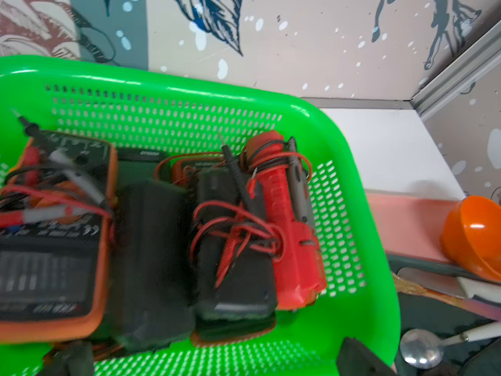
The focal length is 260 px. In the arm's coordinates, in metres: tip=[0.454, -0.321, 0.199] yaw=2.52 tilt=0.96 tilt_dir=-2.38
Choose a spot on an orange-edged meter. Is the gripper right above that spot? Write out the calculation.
Orange-edged meter: pixel (34, 266)
Going straight down, the gripper lands at: (170, 346)
Gap right in the image ≈ -0.100 m
Gap up in the image ≈ 0.045 m
Image right, in the arm's axes = (cos(yaw), sin(yaw)) = (cos(2.52), sin(2.52)) = (-0.813, 0.582)
Image up, in the arm's axes = (-sin(yaw), cos(yaw)) = (-0.582, -0.813)
Move = gap right × image right + gap up × image up = -0.100 × (-0.813, 0.582) + 0.045 × (-0.582, -0.813) = (0.055, -0.095) m
Goal = tip + move = (0.454, -0.321) + (0.055, -0.095) = (0.509, -0.416) m
Distance to move = √(0.055² + (-0.095)²) = 0.110 m
Lined up (within 0.02 m)? 0.110 ≥ 0.02, so no
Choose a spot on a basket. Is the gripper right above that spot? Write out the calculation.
Basket: pixel (130, 77)
Going straight down, the gripper lands at: (170, 346)
Gap right in the image ≈ -0.064 m
Gap up in the image ≈ 0.218 m
Image right, in the arm's axes = (cos(yaw), sin(yaw)) = (cos(2.52), sin(2.52)) = (-0.813, 0.582)
Image up, in the arm's axes = (-sin(yaw), cos(yaw)) = (-0.582, -0.813)
Move = gap right × image right + gap up × image up = -0.064 × (-0.813, 0.582) + 0.218 × (-0.582, -0.813) = (-0.075, -0.214) m
Goal = tip + move = (0.454, -0.321) + (-0.075, -0.214) = (0.379, -0.535) m
Distance to move = √((-0.075)² + (-0.214)²) = 0.227 m
Lined up (within 0.02 m)? 0.227 ≥ 0.02, so no
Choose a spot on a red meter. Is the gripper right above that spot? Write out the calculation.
Red meter: pixel (290, 237)
Going straight down, the gripper lands at: (170, 346)
Gap right in the image ≈ 0.095 m
Gap up in the image ≈ 0.083 m
Image right, in the arm's axes = (cos(yaw), sin(yaw)) = (cos(2.52), sin(2.52)) = (-0.813, 0.582)
Image up, in the arm's axes = (-sin(yaw), cos(yaw)) = (-0.582, -0.813)
Move = gap right × image right + gap up × image up = 0.095 × (-0.813, 0.582) + 0.083 × (-0.582, -0.813) = (-0.126, -0.012) m
Goal = tip + move = (0.454, -0.321) + (-0.126, -0.012) = (0.328, -0.333) m
Distance to move = √((-0.126)² + (-0.012)²) = 0.127 m
Lined up (within 0.02 m)? 0.127 ≥ 0.02, so no
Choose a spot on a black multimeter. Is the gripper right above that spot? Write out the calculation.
Black multimeter: pixel (150, 266)
Going straight down, the gripper lands at: (170, 346)
Gap right in the image ≈ -0.026 m
Gap up in the image ≈ 0.050 m
Image right, in the arm's axes = (cos(yaw), sin(yaw)) = (cos(2.52), sin(2.52)) = (-0.813, 0.582)
Image up, in the arm's axes = (-sin(yaw), cos(yaw)) = (-0.582, -0.813)
Move = gap right × image right + gap up × image up = -0.026 × (-0.813, 0.582) + 0.050 × (-0.582, -0.813) = (-0.008, -0.056) m
Goal = tip + move = (0.454, -0.321) + (-0.008, -0.056) = (0.446, -0.377) m
Distance to move = √((-0.008)² + (-0.056)²) = 0.057 m
Lined up (within 0.02 m)? 0.057 ≥ 0.02, so no
